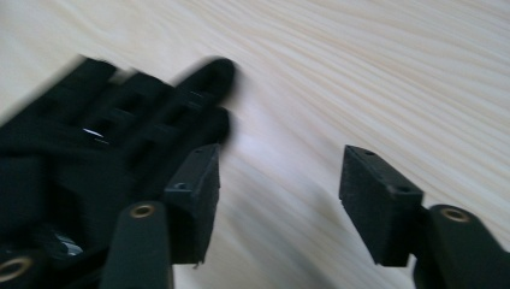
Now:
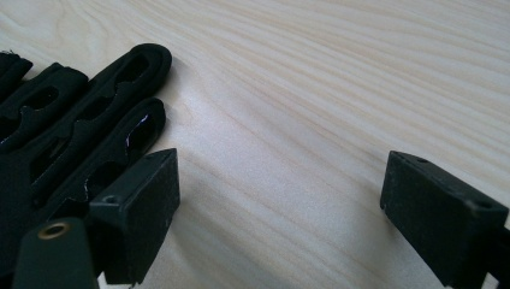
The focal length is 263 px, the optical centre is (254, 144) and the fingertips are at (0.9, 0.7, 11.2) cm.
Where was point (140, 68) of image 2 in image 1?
[210, 79]
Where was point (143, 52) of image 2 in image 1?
[216, 66]
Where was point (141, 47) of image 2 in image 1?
[215, 62]
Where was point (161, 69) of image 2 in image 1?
[230, 82]
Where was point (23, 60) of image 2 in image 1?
[110, 66]
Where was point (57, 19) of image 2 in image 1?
[131, 26]
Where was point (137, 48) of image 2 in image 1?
[210, 62]
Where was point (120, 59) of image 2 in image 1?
[196, 71]
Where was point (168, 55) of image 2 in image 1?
[237, 70]
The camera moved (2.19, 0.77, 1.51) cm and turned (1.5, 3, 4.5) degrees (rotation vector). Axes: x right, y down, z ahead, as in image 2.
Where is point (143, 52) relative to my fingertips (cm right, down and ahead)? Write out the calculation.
In image 1: (216, 66)
Lens distortion: small
Without the rotation = (216, 66) rotated by (-1.5, -3, -4.5) degrees = (196, 76)
Disparity in x = 196 − 143 = 53 px
Pixels from centre = 196 − 254 = -58 px
Depth = (focal length × move right − pixels from centre × move ahead) ÷ disparity = (263 × 2.19 − (-58) × 1.51) ÷ 53 = (575.97 − (-87.58)) ÷ 53 = 663.55 ÷ 53 = 12.5 cm
Right of the camera = (x − centre x) × depth ÷ focal length = (143 − 254) × 12.5 ÷ 263 = -5.3 cm
Down from the camera = (y − centre y) × depth ÷ focal length = (52 − 144) × 12.5 ÷ 263 = -4.4 cm
Offset = (right, down, depth) − fingertips = (-5.3, -4.4, 12.5) − (0.9, 0.7, 11.2) = (-6.2, -5.1, 1.3) cm
Would closing now pinch that exact spot? no
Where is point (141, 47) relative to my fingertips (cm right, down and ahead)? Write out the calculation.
In image 1: (215, 62)
Lens distortion: small
Without the rotation = (215, 62) rotated by (-1.5, -3, -4.5) degrees = (195, 73)
Disparity in x = 195 − 141 = 54 px
Pixels from centre = 195 − 254 = -59 px
Depth = (focal length × move right − pixels from centre × move ahead) ÷ disparity = (263 × 2.19 − (-59) × 1.51) ÷ 54 = (575.97 − (-89.09)) ÷ 54 = 665.06 ÷ 54 = 12.3 cm
Right of the camera = (x − centre x) × depth ÷ focal length = (141 − 254) × 12.3 ÷ 263 = -5.3 cm
Down from the camera = (y − centre y) × depth ÷ focal length = (47 − 144) × 12.3 ÷ 263 = -4.5 cm
Offset = (right, down, depth) − fingertips = (-5.3, -4.5, 12.3) − (0.9, 0.7, 11.2) = (-6.2, -5.2, 1.1) cm
Would closing now pinch that exact spot? no
